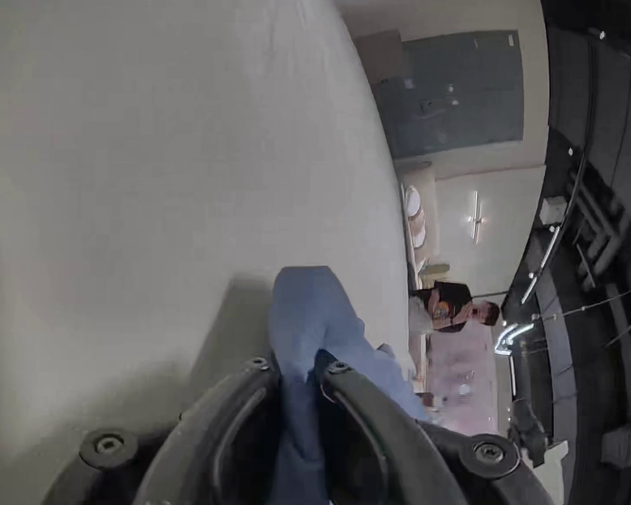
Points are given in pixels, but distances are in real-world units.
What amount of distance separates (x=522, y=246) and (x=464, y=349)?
366.3 cm

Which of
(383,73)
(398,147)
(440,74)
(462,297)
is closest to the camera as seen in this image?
(383,73)

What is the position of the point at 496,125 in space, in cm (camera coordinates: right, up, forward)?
(225.7, 154.5, 229.7)

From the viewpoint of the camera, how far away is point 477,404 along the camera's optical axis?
4.900 m

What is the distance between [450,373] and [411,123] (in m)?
6.667

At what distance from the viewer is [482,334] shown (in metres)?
5.748

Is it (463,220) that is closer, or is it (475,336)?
(463,220)

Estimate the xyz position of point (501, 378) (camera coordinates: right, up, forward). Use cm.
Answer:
(473.2, -320.6, 465.1)

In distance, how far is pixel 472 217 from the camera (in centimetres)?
349.7

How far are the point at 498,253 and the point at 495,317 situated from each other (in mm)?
3226

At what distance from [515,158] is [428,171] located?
1.365m

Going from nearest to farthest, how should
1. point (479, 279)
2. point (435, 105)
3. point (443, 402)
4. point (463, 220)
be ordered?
point (435, 105) < point (463, 220) < point (479, 279) < point (443, 402)

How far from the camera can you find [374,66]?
1474mm

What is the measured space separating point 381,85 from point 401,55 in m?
0.948

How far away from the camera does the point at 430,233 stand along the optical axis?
11.895ft

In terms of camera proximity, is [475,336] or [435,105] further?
[475,336]

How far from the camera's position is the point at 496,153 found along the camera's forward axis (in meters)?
2.581

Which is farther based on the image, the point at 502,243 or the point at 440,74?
the point at 502,243

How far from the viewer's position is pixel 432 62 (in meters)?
1.951

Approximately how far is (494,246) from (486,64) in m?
3.217

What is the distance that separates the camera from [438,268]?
453.0 centimetres

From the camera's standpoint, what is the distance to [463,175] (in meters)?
2.975

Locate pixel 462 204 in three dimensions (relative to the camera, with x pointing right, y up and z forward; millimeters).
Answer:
(2243, 722, 3348)
